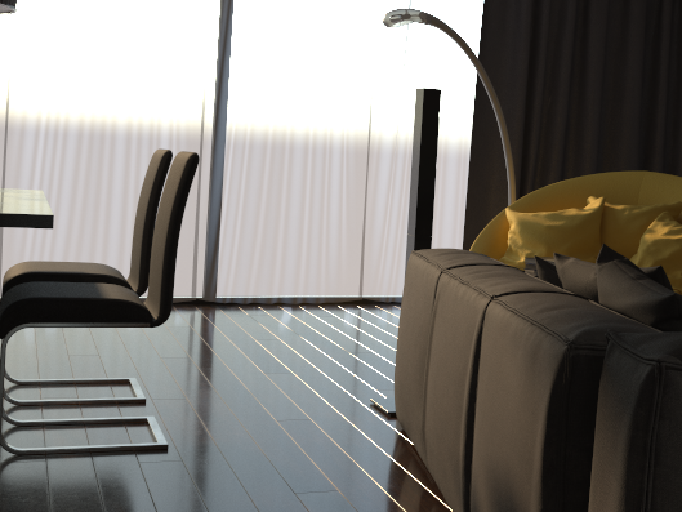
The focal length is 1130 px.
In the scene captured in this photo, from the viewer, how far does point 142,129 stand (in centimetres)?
709

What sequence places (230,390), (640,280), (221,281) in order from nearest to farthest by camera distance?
(640,280)
(230,390)
(221,281)

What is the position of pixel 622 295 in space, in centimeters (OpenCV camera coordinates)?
(65, 10, 258)

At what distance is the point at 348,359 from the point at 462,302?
2568 mm

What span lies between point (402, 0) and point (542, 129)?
130 centimetres

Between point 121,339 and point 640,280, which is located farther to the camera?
point 121,339

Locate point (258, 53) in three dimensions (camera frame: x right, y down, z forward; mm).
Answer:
(-515, -1284, 7300)

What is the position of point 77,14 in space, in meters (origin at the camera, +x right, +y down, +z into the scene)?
(-1.52, -1.42, 6.91)

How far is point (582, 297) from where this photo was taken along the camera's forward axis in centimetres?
283

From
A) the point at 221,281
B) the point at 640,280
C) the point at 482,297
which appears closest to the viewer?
the point at 640,280

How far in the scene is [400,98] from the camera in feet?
24.8

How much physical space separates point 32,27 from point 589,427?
5.45 meters

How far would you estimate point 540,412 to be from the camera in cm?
221

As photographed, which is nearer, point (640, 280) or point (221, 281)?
point (640, 280)

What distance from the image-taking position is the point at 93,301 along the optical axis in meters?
3.76

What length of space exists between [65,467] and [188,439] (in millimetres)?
484

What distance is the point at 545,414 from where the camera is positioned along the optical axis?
217 centimetres

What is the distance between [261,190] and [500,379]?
4.90m

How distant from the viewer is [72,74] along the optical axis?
22.7 ft

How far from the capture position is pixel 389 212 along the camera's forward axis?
7.70 metres

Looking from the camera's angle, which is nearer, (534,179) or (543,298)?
(543,298)

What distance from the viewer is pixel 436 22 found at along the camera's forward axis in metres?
6.05

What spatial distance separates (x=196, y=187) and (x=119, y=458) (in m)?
3.62
